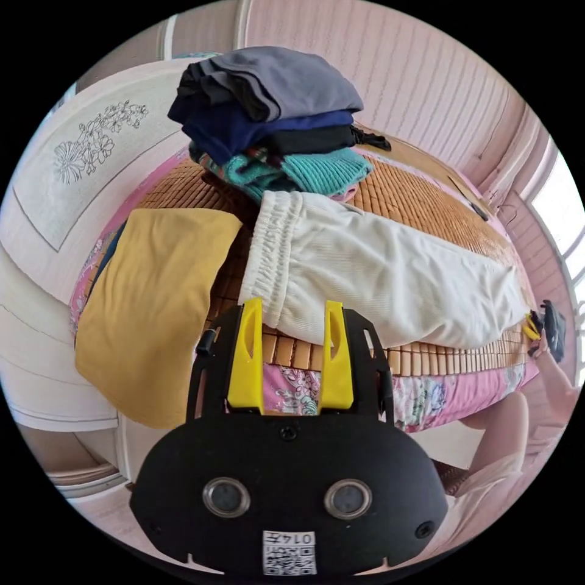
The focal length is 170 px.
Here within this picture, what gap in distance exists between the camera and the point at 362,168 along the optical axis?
0.666 feet

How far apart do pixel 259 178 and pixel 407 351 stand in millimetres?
318

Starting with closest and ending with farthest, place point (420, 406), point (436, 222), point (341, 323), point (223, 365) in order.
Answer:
1. point (223, 365)
2. point (341, 323)
3. point (420, 406)
4. point (436, 222)

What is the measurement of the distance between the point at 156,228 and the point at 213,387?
0.241 meters

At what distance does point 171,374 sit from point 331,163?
329 millimetres

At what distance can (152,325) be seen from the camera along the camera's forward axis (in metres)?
0.141

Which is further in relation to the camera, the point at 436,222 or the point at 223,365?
the point at 436,222

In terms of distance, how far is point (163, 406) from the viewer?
0.428 feet

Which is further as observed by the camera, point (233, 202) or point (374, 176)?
point (374, 176)

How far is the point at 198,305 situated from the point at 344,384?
0.526 ft

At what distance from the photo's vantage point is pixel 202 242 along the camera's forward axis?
0.557 feet

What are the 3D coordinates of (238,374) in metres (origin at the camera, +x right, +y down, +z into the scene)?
(-0.025, 0.033, 0.069)

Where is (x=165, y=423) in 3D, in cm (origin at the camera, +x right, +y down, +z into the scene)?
(-14.5, 14.1, 12.8)

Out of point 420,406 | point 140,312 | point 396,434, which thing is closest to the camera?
point 396,434

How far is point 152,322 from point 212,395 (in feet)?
0.466

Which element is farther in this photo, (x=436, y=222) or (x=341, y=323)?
(x=436, y=222)

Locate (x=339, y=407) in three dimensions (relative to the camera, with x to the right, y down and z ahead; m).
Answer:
(0.018, 0.044, 0.059)

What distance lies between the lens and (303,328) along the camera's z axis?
0.187 metres

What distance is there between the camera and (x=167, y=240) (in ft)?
0.571

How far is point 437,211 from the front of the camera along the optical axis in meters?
0.403

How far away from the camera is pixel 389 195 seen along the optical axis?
15.17 inches

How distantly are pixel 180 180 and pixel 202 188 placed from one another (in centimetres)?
11.7

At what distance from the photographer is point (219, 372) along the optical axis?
0.070 meters
